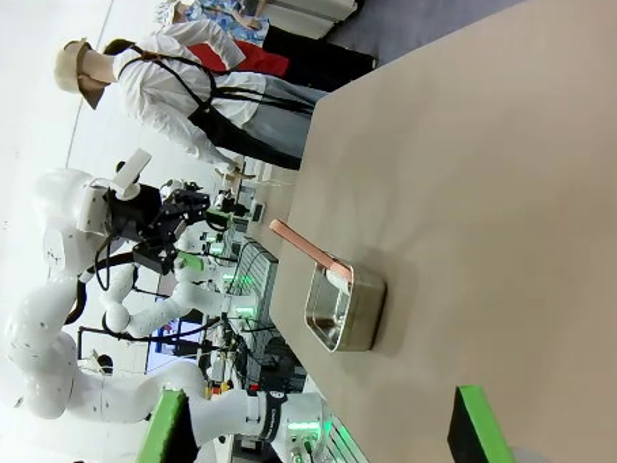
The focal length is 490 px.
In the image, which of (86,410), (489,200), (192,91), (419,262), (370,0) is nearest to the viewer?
(489,200)

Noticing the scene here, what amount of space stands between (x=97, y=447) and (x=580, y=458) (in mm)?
4460

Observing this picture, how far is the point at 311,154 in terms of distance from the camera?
4.006ft

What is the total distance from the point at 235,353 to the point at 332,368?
1700 millimetres

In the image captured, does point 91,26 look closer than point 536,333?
No

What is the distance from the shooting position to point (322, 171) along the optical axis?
110.1 centimetres

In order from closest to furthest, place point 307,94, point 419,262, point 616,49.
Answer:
point 616,49
point 419,262
point 307,94

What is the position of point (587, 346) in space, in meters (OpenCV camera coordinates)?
(0.213, 0.085, 0.325)

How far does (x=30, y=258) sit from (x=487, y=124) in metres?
4.716

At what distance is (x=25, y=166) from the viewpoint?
13.619 feet

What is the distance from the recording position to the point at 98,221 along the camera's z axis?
692 mm

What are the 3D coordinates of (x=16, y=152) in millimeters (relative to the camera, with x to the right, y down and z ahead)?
(-2787, -800, 4113)

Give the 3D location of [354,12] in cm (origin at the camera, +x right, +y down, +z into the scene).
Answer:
(41.4, -210.7, 440.1)

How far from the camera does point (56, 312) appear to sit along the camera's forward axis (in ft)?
2.777

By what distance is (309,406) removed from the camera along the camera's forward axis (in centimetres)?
115.5

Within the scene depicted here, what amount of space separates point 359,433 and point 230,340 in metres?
1.934

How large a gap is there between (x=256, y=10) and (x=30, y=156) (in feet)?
8.560

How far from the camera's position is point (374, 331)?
67.4 cm

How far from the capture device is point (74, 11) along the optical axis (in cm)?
414.3

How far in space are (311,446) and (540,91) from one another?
0.972 meters

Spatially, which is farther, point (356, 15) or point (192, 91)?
point (356, 15)

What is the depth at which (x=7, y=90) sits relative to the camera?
4.027 meters

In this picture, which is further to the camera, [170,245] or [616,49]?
[170,245]
